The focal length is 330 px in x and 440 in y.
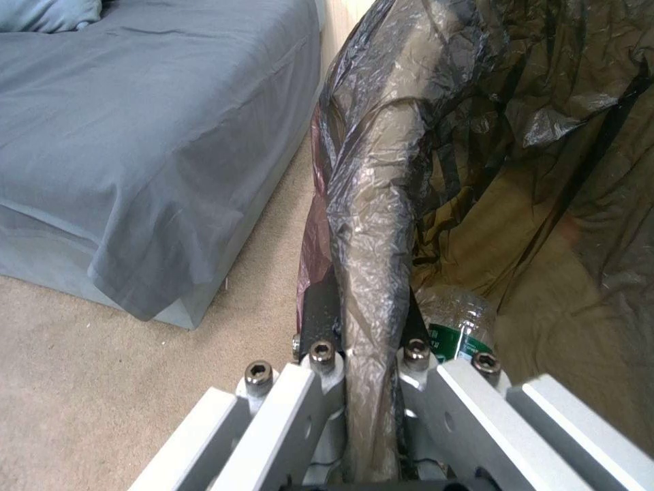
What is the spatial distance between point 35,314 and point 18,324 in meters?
0.027

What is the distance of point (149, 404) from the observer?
1.682 ft

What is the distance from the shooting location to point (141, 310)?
452 millimetres

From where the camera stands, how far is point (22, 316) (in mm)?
634

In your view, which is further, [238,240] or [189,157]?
[238,240]

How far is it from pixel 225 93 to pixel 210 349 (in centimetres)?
31.9

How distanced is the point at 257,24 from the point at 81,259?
0.448 meters

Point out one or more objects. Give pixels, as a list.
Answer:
- crinkly bag (371, 205)
- bottle (453, 320)

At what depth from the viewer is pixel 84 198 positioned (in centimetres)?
40.6

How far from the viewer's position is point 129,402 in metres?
0.517

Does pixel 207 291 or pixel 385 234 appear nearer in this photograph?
pixel 385 234

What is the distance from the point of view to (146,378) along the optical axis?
1.769ft

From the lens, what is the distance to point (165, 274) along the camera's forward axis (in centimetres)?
45.8

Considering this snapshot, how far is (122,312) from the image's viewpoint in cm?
61.8

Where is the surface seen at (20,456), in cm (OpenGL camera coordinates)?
(-44.6, -22.6, -48.4)

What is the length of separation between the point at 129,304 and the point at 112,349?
0.635 feet

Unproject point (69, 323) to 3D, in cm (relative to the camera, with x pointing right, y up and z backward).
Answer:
(-47.8, -10.2, -61.5)

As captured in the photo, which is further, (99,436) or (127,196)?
(99,436)
